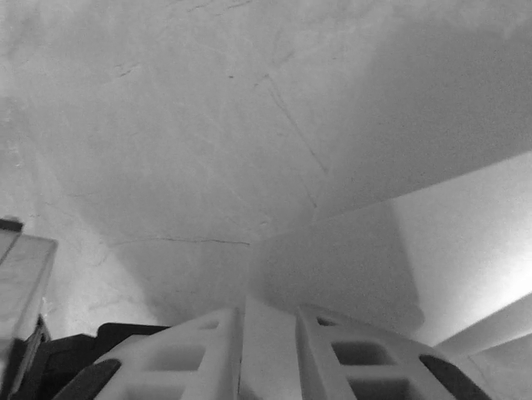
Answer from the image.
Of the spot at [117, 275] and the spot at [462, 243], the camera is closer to the spot at [462, 243].
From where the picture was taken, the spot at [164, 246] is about 16.5 centimeters away.
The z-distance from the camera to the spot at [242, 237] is 13.0 centimeters.
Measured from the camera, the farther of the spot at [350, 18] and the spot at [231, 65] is the spot at [231, 65].
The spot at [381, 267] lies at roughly 7.8 centimeters from the camera.
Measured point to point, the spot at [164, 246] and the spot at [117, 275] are 6.2 centimeters apart.
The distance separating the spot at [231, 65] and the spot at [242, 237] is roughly 6.4 centimeters.
